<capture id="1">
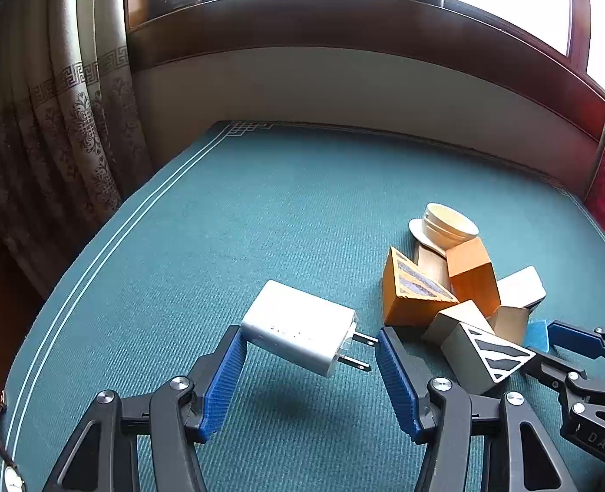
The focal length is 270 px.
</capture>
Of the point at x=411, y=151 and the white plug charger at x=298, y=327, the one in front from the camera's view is the white plug charger at x=298, y=327.
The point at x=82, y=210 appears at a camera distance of 50.9 centimeters.
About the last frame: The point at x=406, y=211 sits 25.2 centimeters from the camera.
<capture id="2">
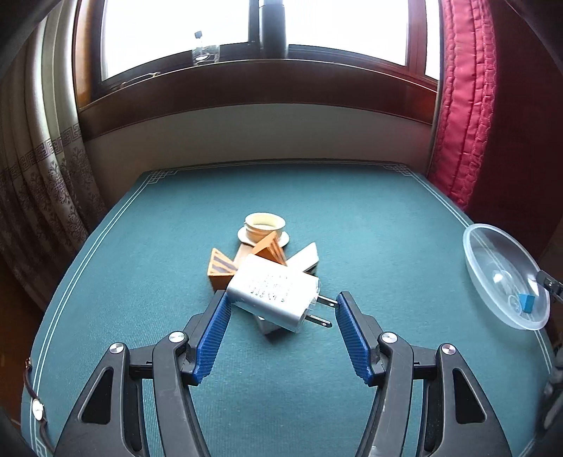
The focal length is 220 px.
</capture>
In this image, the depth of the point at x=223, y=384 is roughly 14.7 centimeters.
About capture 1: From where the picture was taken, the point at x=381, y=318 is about 16.2 centimeters away.
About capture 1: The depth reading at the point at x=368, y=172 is 31.3 centimeters.
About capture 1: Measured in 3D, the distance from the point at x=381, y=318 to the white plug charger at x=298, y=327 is 7.8 centimeters.
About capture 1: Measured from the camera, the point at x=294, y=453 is 10.2 centimeters away.
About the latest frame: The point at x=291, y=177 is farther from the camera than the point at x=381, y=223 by 12.3 centimeters.
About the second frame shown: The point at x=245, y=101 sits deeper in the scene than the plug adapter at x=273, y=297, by 32.2 centimeters.
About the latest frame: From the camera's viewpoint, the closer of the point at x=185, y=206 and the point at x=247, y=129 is the point at x=185, y=206.
